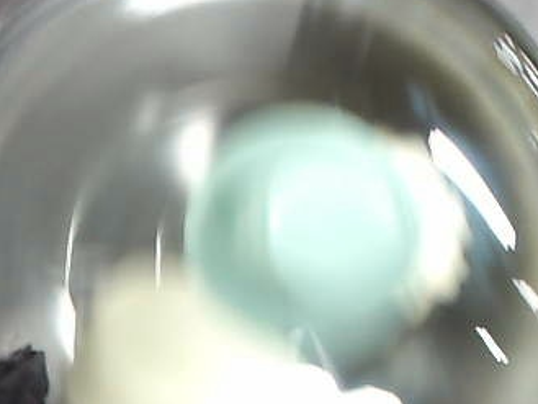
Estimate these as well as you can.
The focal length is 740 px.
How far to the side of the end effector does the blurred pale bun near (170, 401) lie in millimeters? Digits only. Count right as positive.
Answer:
-39
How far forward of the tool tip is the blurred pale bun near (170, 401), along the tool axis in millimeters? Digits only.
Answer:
52
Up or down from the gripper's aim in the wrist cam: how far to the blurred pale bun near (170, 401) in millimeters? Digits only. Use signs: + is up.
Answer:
-45
